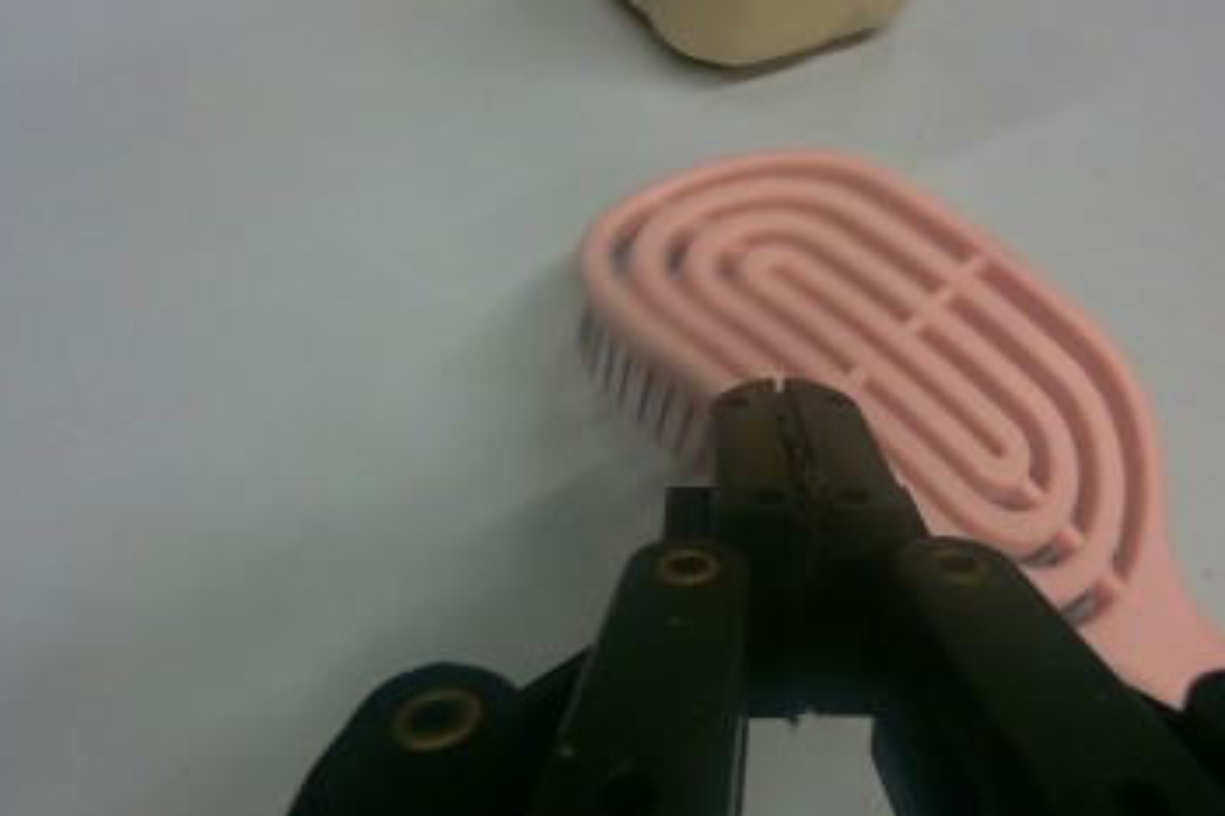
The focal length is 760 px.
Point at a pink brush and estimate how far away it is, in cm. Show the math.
Location: (911, 351)
Opposite edges: (632, 197), (1164, 521)
Size in the image = √((1164 - 632)² + (521 - 197)²) = 623 px
Actual size ≈ 12.0 cm
Depth = focal length · actual size / size in the image = 760 · 12.0 / 623 = 14.6 cm
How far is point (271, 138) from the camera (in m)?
0.179
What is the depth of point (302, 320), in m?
0.157
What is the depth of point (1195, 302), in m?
0.190
